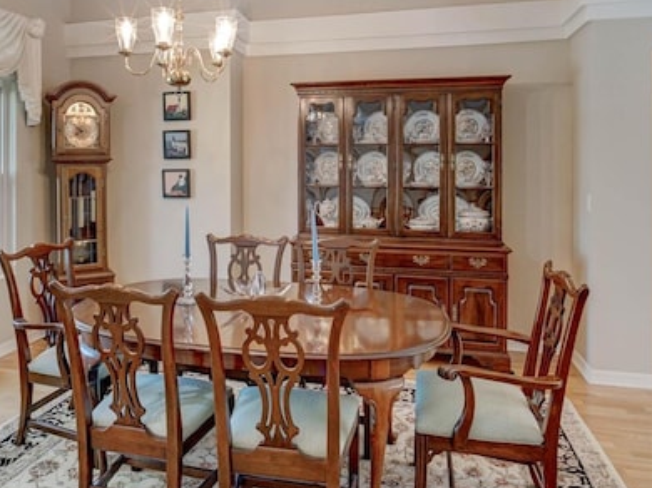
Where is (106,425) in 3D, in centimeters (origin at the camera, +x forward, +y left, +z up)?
(213, 80, -66)

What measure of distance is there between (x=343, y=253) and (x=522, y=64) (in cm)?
221

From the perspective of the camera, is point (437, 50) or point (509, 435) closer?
point (509, 435)

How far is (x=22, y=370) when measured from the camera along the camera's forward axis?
2.80 metres

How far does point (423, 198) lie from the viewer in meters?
4.35

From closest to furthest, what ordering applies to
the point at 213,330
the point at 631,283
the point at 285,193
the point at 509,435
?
the point at 213,330 → the point at 509,435 → the point at 631,283 → the point at 285,193

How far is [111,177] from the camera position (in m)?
4.65

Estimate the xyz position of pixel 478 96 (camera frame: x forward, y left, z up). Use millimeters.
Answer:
(4156, -1065, 1047)

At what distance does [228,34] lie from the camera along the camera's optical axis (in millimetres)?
2707

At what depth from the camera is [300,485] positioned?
2125 mm

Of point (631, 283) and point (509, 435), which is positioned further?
point (631, 283)

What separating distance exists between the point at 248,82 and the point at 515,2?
2.13 meters

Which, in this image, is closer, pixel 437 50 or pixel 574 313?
pixel 574 313

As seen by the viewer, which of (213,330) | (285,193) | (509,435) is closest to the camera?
(213,330)

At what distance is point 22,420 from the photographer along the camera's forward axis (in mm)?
2849

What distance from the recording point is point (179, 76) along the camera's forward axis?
2.71 metres

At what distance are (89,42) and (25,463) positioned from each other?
329cm

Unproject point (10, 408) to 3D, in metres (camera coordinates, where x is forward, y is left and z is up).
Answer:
(3.29, 1.81, -0.94)

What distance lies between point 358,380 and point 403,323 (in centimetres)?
43

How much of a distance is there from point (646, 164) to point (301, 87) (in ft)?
7.61

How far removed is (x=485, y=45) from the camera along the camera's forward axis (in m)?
4.43

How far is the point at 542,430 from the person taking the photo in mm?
2303

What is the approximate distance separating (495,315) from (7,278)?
3031mm
